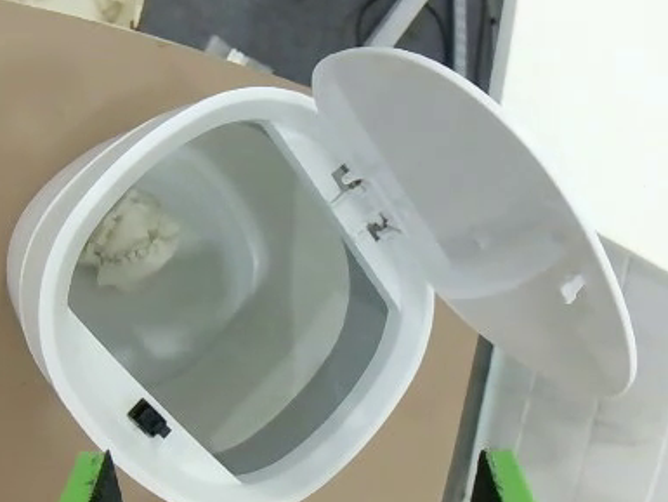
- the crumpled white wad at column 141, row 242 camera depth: 12.1 inches
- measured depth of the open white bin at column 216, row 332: 13.2 inches
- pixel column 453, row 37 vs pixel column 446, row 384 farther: Pixel column 453, row 37
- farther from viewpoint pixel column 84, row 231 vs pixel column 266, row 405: Pixel column 266, row 405
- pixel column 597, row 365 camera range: 5.7 inches
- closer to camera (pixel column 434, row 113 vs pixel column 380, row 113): Pixel column 434, row 113
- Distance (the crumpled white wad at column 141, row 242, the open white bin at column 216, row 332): 2.6 inches
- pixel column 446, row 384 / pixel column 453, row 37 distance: 53.1 inches
